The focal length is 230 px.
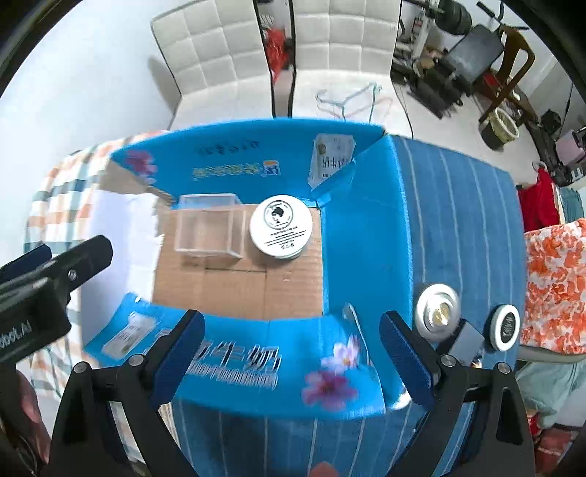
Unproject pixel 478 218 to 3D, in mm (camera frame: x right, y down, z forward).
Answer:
(300, -49, 266)

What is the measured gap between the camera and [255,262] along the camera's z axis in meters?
0.28

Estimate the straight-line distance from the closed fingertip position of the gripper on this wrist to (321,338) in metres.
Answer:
0.11

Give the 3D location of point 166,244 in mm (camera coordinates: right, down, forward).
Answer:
(-181, -6, 292)

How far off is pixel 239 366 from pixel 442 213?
327mm

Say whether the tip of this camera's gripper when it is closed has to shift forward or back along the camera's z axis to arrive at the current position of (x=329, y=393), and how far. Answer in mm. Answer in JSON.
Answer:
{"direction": "forward", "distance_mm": 33}

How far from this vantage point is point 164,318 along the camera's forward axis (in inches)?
9.87

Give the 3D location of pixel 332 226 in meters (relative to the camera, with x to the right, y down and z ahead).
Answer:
(0.046, -0.025, 0.249)

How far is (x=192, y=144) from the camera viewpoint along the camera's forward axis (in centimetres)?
20.9

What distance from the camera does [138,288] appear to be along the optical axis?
0.27 metres

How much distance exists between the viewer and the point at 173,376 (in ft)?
0.24

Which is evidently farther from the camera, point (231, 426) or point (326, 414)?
point (231, 426)

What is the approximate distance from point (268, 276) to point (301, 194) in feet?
0.35

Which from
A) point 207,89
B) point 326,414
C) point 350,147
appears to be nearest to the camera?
point 326,414

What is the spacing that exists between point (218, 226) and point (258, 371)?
18.9 cm

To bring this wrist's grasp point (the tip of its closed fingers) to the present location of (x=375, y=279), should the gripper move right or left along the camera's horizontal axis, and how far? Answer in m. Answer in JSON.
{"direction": "right", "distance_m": 0.070}

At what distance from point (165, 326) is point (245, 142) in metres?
0.23

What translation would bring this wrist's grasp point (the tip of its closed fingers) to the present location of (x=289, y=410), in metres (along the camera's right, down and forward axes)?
(-0.003, 0.094, 0.020)

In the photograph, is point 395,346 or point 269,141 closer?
point 395,346

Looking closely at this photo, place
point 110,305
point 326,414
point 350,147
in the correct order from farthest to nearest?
point 110,305, point 350,147, point 326,414

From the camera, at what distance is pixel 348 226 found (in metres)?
0.22

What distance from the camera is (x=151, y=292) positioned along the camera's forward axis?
0.28 m

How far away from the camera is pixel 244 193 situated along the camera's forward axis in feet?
0.90

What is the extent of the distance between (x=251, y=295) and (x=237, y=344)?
67 mm

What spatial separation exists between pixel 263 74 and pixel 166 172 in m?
0.78

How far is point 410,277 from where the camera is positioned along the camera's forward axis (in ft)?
0.49
